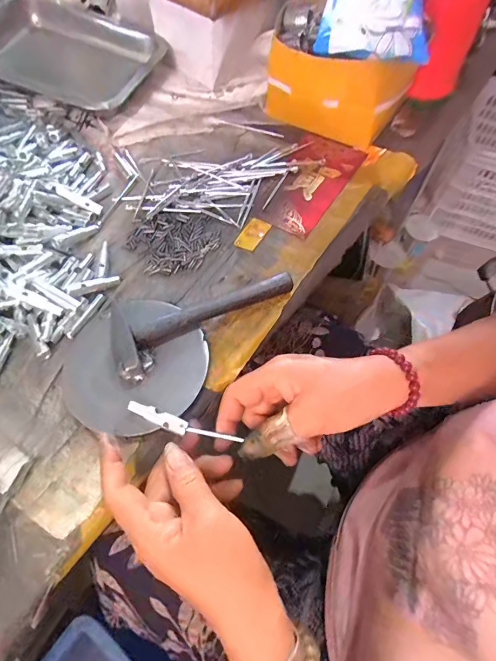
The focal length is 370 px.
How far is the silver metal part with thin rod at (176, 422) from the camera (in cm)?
29.0
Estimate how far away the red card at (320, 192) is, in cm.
43.4
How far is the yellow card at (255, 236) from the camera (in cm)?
39.9
